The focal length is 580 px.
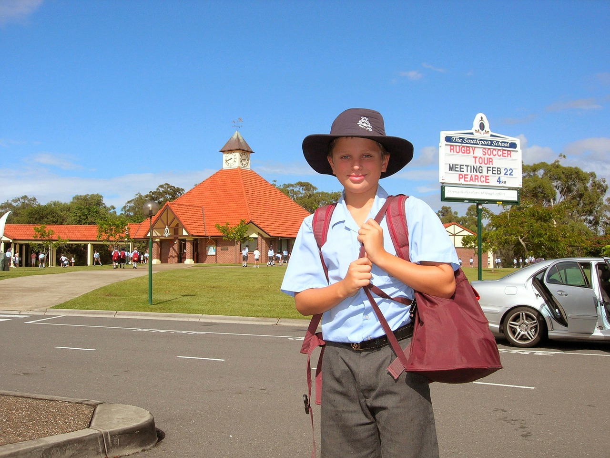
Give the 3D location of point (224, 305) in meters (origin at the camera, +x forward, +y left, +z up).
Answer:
(16.97, 2.37, -2.25)

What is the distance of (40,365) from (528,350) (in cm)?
769

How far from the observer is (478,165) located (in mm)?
17469

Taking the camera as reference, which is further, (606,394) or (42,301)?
(42,301)

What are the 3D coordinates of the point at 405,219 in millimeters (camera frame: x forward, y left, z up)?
(2385, -417, 40)

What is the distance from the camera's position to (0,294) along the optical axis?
19.4 m

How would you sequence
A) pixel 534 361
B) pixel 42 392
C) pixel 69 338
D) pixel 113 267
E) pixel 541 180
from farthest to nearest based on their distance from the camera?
pixel 541 180, pixel 113 267, pixel 69 338, pixel 534 361, pixel 42 392

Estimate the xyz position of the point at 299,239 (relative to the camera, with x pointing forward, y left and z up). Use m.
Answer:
(2.59, 0.02, -0.05)

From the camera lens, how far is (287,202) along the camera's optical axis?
62.6 metres

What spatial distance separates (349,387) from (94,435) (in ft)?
9.46

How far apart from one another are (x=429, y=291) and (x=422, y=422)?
0.53m

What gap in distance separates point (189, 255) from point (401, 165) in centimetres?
5219

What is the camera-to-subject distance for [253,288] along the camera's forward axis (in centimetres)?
2261

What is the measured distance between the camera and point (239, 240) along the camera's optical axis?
161ft

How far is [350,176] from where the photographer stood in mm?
2543

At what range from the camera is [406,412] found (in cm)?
226

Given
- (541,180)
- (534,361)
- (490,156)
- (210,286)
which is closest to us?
(534,361)

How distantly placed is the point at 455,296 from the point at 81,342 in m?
9.57

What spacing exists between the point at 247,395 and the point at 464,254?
71147 millimetres

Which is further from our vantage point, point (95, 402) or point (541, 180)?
point (541, 180)

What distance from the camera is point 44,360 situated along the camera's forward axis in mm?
8625

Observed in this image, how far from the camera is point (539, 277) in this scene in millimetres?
10125

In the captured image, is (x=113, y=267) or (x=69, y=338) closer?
(x=69, y=338)
